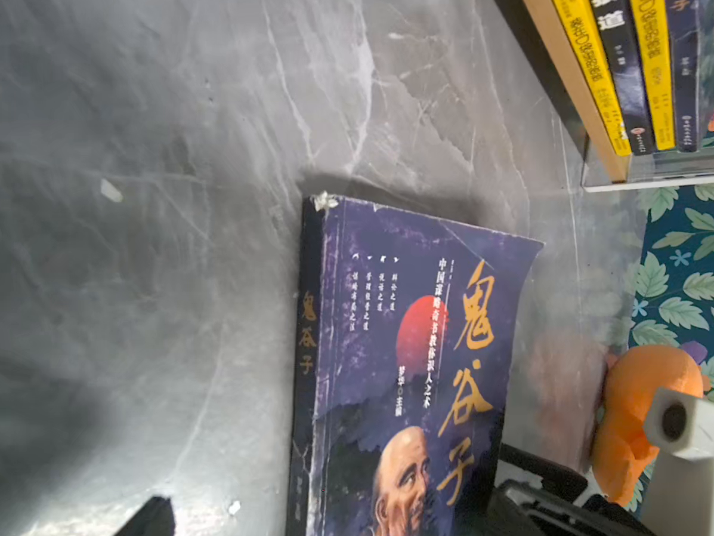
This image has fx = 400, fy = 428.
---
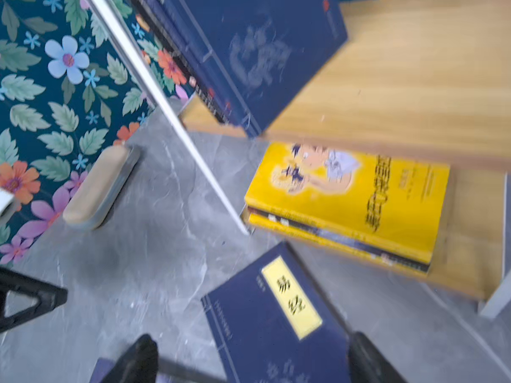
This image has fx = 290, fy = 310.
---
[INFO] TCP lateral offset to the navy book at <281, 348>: 3.9 cm right.
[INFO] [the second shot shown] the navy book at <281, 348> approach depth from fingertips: 14.3 cm.
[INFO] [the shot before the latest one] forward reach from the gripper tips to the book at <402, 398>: 7.7 cm.
